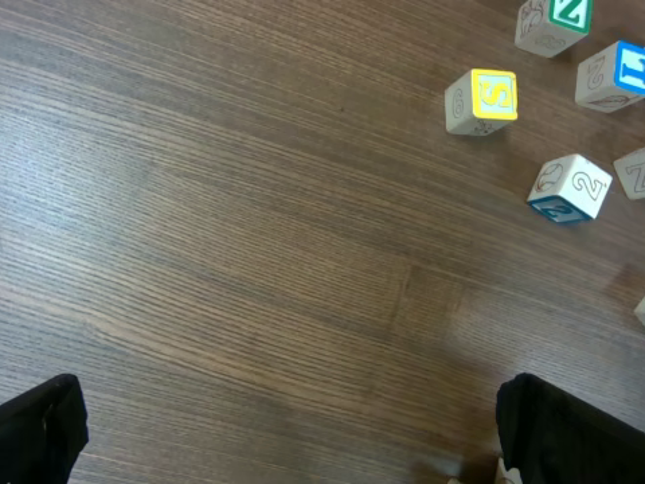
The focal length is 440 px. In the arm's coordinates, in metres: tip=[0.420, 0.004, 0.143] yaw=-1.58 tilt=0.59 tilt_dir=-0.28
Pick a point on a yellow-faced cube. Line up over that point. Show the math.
Yellow-faced cube: pixel (481, 94)
Where the gripper would land: (248, 331)
Gap right in the picture ≈ 0.128 m
Gap up in the picture ≈ 0.137 m
Picture right, in the arm's axes = (cos(yaw), sin(yaw)) = (cos(-1.58), sin(-1.58)) = (-0.009, -1.000)
Picture up, in the arm's axes = (-sin(yaw), cos(yaw)) = (1.000, -0.009)
Move = gap right · picture right + gap up · picture up = 0.128 · (-0.009, -1.000) + 0.137 · (1.000, -0.009) = (0.136, -0.129) m
Target = tip + move = (0.420, 0.004) + (0.136, -0.129) = (0.556, -0.125) m
Distance to move = √(0.136² + (-0.129)²) = 0.187 m
Lined up before the move (within 0.02 m)? 0.187 ≥ 0.02, so no
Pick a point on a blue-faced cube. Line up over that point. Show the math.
Blue-faced cube: pixel (571, 186)
Where the gripper would land: (248, 331)
Gap right in the picture ≈ 0.188 m
Gap up in the picture ≈ 0.088 m
Picture right, in the arm's axes = (cos(yaw), sin(yaw)) = (cos(-1.58), sin(-1.58)) = (-0.009, -1.000)
Picture up, in the arm's axes = (-sin(yaw), cos(yaw)) = (1.000, -0.009)
Move = gap right · picture right + gap up · picture up = 0.188 · (-0.009, -1.000) + 0.088 · (1.000, -0.009) = (0.086, -0.189) m
Target = tip + move = (0.420, 0.004) + (0.086, -0.189) = (0.506, -0.185) m
Distance to move = √(0.086² + (-0.189)²) = 0.208 m
Lined up before the move (within 0.02 m)? 0.208 ≥ 0.02, so no
